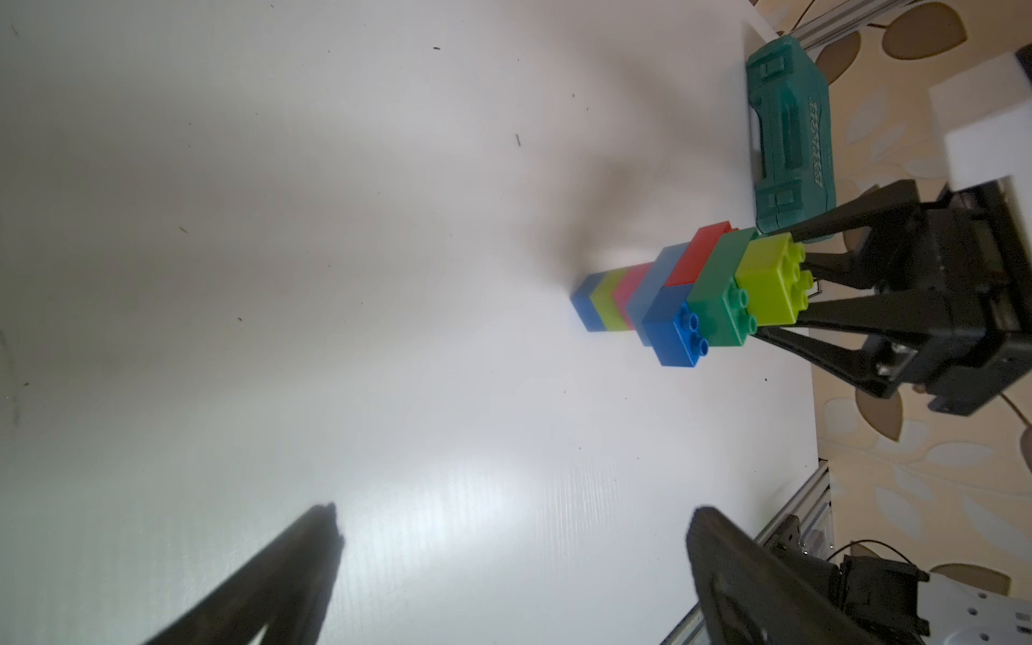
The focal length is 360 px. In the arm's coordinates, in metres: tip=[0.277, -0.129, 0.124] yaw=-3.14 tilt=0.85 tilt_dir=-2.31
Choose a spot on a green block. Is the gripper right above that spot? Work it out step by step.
Green block: pixel (698, 295)
Spot straight below the gripper: (378, 448)
Error right in the picture ≈ 0.137 m
Error up in the picture ≈ 0.076 m
Picture right, in the arm's axes = (cos(yaw), sin(yaw)) = (cos(-3.14), sin(-3.14)) = (-1.000, -0.002)
Picture up, in the arm's axes = (-sin(yaw), cos(yaw)) = (0.002, -1.000)
Move = error right · picture right + error up · picture up = 0.137 · (-1.000, -0.002) + 0.076 · (0.002, -1.000) = (-0.137, -0.076) m
Target = tip + move = (0.277, -0.129) + (-0.137, -0.076) = (0.140, -0.205) m
Distance to move = √((-0.137)² + (-0.076)²) = 0.157 m
Lined up (within 0.02 m)? 0.157 ≥ 0.02, so no
